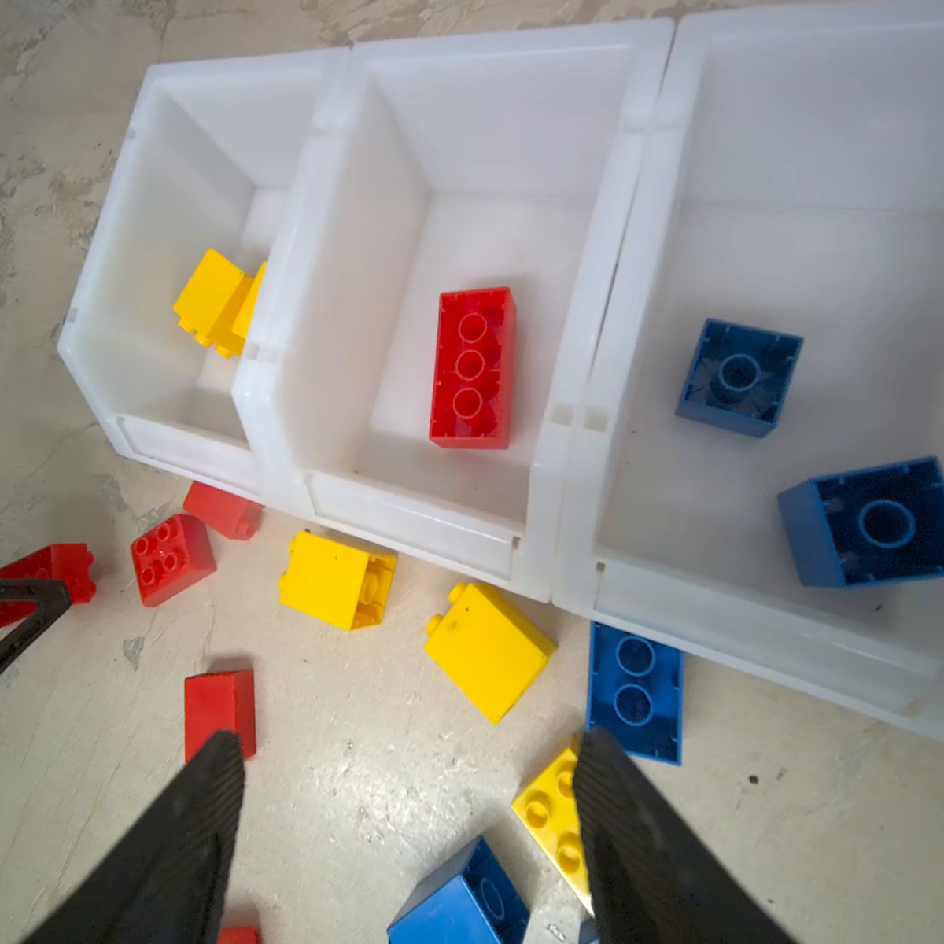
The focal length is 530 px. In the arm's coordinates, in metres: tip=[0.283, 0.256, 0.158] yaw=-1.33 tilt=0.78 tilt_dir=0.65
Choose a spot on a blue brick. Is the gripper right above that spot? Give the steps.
Blue brick: at (635, 706)
Where the gripper would land: (524, 687)
Offset right in the picture: about 0.038 m
Offset up in the picture: about -0.006 m
Picture right, in the arm's axes = (cos(yaw), sin(yaw)) = (cos(-1.33), sin(-1.33)) = (0.238, -0.971)
Picture up, in the arm's axes = (-sin(yaw), cos(yaw)) = (0.971, 0.238)
Move = offset right * picture right + offset up * picture up = 0.038 * (0.238, -0.971) + (-0.006) * (0.971, 0.238) = (0.003, -0.038) m
Target = tip + move = (0.283, 0.256) + (0.003, -0.038) = (0.286, 0.218) m
Length of the move = sqrt(0.003^2 + (-0.038)^2) = 0.038 m
Lined up (within 0.02 m)? 0.038 >= 0.02, so no
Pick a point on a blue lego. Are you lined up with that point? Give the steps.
Blue lego: at (871, 522)
Where the gripper would land: (524, 687)
Offset right in the picture: about 0.110 m
Offset up in the picture: about 0.051 m
Picture right, in the arm's axes = (cos(yaw), sin(yaw)) = (cos(-1.33), sin(-1.33)) = (0.238, -0.971)
Picture up, in the arm's axes = (-sin(yaw), cos(yaw)) = (0.971, 0.238)
Move = offset right * picture right + offset up * picture up = 0.110 * (0.238, -0.971) + 0.051 * (0.971, 0.238) = (0.076, -0.095) m
Target = tip + move = (0.283, 0.256) + (0.076, -0.095) = (0.359, 0.161) m
Length of the move = sqrt(0.076^2 + (-0.095)^2) = 0.122 m
Lined up (within 0.02 m)? 0.122 >= 0.02, so no
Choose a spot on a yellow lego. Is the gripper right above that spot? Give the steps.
Yellow lego: at (488, 647)
Where the gripper would land: (524, 687)
Offset right in the picture: about -0.013 m
Offset up in the picture: about 0.013 m
Picture right, in the arm's axes = (cos(yaw), sin(yaw)) = (cos(-1.33), sin(-1.33)) = (0.238, -0.971)
Picture up, in the arm's axes = (-sin(yaw), cos(yaw)) = (0.971, 0.238)
Move = offset right * picture right + offset up * picture up = -0.013 * (0.238, -0.971) + 0.013 * (0.971, 0.238) = (0.010, 0.016) m
Target = tip + move = (0.283, 0.256) + (0.010, 0.016) = (0.293, 0.272) m
Length of the move = sqrt(0.010^2 + 0.016^2) = 0.019 m
Lined up (within 0.02 m)? 0.019 < 0.02, so yes
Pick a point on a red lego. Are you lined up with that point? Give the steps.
Red lego: at (467, 418)
Where the gripper would land: (524, 687)
Offset right in the picture: about -0.020 m
Offset up in the picture: about 0.100 m
Picture right, in the arm's axes = (cos(yaw), sin(yaw)) = (cos(-1.33), sin(-1.33)) = (0.238, -0.971)
Picture up, in the arm's axes = (-sin(yaw), cos(yaw)) = (0.971, 0.238)
Move = offset right * picture right + offset up * picture up = -0.020 * (0.238, -0.971) + 0.100 * (0.971, 0.238) = (0.092, 0.043) m
Target = tip + move = (0.283, 0.256) + (0.092, 0.043) = (0.375, 0.299) m
Length of the move = sqrt(0.092^2 + 0.043^2) = 0.102 m
Lined up (within 0.02 m)? 0.102 >= 0.02, so no
